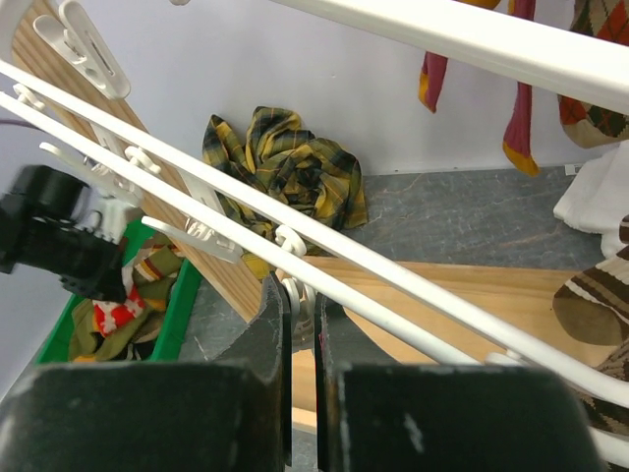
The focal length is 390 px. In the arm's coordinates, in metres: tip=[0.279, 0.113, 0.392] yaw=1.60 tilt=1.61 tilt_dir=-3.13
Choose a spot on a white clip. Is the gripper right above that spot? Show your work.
White clip: pixel (75, 38)
Spot straight below the gripper: (307, 290)
Error right in the picture ≈ -0.085 m
Error up in the picture ≈ 0.105 m
Picture right, in the arm's axes = (cos(yaw), sin(yaw)) = (cos(1.60), sin(1.60)) = (-0.029, 1.000)
Picture up, in the arm's axes = (-sin(yaw), cos(yaw)) = (-1.000, -0.029)
Move = error right * picture right + error up * picture up = -0.085 * (-0.029, 1.000) + 0.105 * (-1.000, -0.029) = (-0.103, -0.088) m
Target = tip + move = (0.279, 0.113) + (-0.103, -0.088) = (0.176, 0.025) m
Length of the move = sqrt((-0.103)^2 + (-0.088)^2) = 0.135 m
Lined up (within 0.02 m)? 0.135 >= 0.02, so no
